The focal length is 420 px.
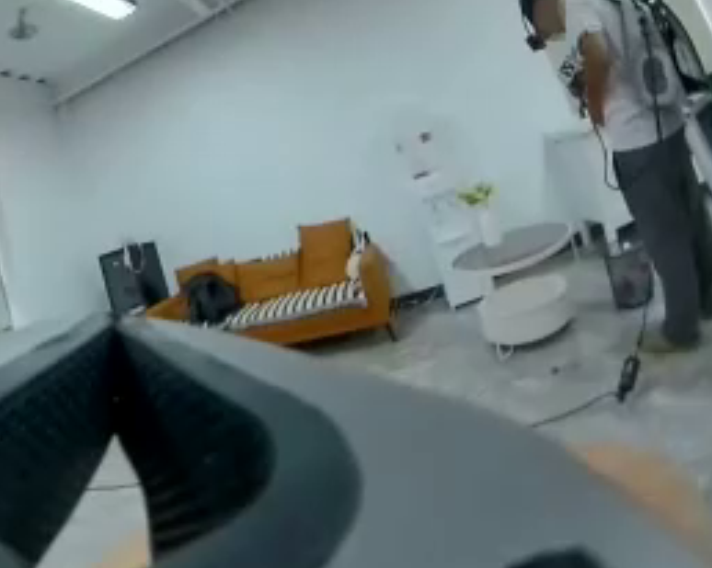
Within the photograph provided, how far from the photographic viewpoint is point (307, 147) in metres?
3.29

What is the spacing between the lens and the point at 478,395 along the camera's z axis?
2112 millimetres

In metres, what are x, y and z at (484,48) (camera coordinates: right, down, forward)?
(1.074, -1.588, 3.015)

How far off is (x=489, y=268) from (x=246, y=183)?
207.1cm

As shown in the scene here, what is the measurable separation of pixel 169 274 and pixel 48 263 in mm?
1136

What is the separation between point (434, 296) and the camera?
11.539 ft

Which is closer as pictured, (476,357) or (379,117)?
(476,357)

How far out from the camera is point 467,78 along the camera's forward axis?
3.08 m

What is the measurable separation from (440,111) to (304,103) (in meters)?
1.02

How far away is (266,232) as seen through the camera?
3518 millimetres

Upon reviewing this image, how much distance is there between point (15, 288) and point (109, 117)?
189.3 cm

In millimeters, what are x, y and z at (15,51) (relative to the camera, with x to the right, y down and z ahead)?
(-2621, -1774, 2202)

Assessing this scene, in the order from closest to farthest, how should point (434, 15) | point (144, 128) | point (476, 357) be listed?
point (476, 357) < point (434, 15) < point (144, 128)

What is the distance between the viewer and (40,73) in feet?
9.04

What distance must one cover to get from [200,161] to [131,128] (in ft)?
2.66

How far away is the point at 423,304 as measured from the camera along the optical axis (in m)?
3.48

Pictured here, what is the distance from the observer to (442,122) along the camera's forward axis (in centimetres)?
316.9

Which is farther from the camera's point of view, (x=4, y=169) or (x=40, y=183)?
(x=40, y=183)

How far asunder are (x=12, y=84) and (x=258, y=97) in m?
2.39

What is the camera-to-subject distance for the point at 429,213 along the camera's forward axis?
10.001 feet

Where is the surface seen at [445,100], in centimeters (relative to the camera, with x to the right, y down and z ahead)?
(73.5, -126.1, 312.7)

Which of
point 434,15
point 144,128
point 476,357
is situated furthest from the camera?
point 144,128

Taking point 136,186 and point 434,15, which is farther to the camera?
point 136,186
